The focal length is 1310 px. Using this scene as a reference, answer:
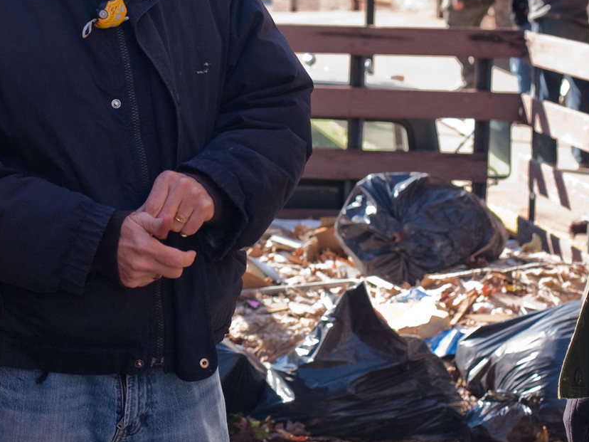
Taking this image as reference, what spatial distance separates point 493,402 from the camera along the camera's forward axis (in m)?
4.79

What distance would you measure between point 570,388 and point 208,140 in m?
1.02

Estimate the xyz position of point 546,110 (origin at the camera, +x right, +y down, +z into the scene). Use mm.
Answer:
(1434, -636, 7638)

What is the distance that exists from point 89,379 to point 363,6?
19845mm

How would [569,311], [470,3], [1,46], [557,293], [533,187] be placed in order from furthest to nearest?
[470,3]
[533,187]
[557,293]
[569,311]
[1,46]

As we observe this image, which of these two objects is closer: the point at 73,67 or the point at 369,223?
the point at 73,67

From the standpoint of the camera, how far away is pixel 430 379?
192 inches

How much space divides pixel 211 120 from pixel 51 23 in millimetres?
376

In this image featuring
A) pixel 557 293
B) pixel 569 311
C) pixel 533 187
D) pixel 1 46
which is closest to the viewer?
pixel 1 46

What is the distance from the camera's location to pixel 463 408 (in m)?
4.96

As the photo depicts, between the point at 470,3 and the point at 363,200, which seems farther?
the point at 470,3

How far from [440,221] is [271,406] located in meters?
2.28

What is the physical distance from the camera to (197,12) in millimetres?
2475

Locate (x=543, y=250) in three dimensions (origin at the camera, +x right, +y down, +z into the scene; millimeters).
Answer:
(1401, 161, 7620)

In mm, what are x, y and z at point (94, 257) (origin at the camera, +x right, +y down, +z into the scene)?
(-339, 62, 2215)

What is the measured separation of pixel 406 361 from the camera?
4.86 metres

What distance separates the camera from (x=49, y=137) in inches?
90.2

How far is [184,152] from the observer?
2.41 metres

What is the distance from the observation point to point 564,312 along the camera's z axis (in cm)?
513

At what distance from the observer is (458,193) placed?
690 cm

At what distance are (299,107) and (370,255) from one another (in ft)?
13.8

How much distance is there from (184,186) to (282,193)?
0.87 feet

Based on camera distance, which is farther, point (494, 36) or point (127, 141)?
point (494, 36)
